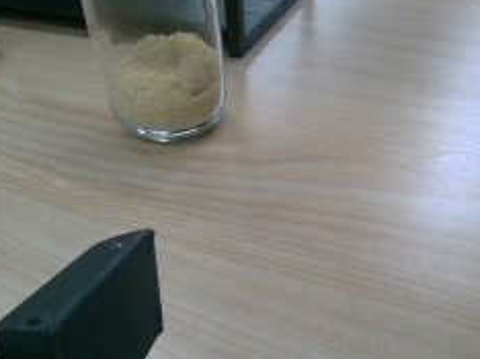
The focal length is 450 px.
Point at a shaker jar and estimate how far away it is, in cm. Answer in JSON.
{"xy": [150, 15], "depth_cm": 18.7}
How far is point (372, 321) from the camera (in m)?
0.154
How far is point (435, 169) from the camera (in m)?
0.224
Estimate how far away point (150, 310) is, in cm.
9.2
